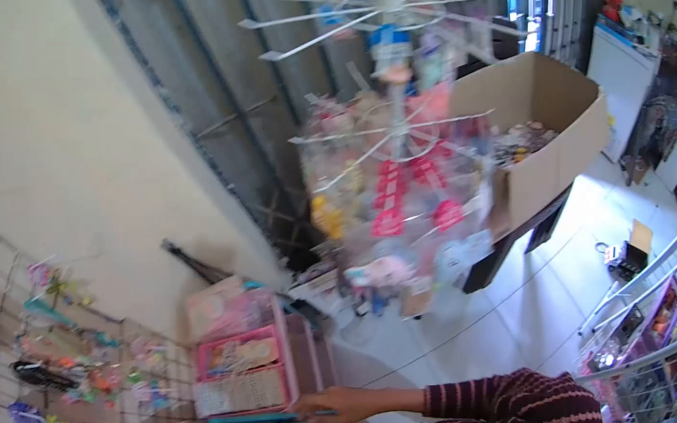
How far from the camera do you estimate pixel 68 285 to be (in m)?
0.384

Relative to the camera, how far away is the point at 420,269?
51.5cm

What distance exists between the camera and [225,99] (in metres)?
0.722

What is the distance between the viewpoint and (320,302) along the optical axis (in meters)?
1.260

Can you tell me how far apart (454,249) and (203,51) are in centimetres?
70.3

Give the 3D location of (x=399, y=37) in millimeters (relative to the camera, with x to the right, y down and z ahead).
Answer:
(74, -189, 285)

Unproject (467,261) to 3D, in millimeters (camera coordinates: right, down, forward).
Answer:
(227, 88, 483)

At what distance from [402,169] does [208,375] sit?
2.370 feet

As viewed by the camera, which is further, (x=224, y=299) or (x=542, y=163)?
(x=224, y=299)

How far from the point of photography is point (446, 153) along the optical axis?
0.504m

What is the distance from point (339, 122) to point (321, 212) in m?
0.185

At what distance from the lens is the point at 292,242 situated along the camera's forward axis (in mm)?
1282

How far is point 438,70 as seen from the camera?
344 mm

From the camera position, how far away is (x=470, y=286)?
1.242 meters

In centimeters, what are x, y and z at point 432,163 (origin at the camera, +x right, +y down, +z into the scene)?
(16.4, -7.9, 49.4)

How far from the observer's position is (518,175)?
555 mm

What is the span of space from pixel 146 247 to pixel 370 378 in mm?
1005

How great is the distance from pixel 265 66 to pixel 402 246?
1.983ft

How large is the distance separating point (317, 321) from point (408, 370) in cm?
47.7
